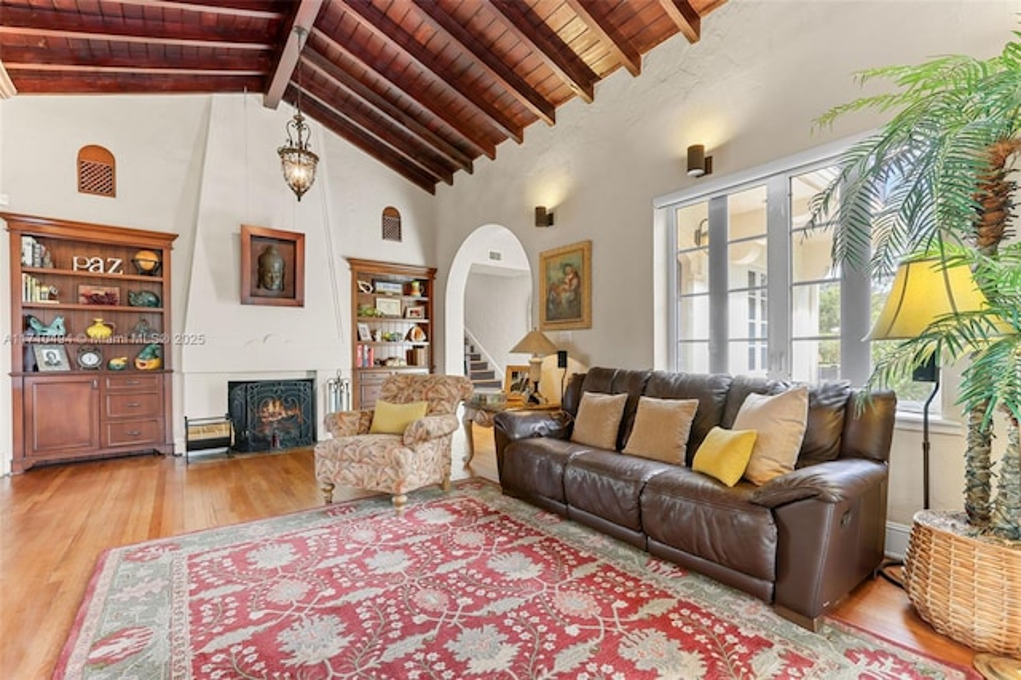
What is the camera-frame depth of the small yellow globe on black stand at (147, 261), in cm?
517.6
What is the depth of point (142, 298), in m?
5.176
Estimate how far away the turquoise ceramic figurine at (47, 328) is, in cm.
469.5
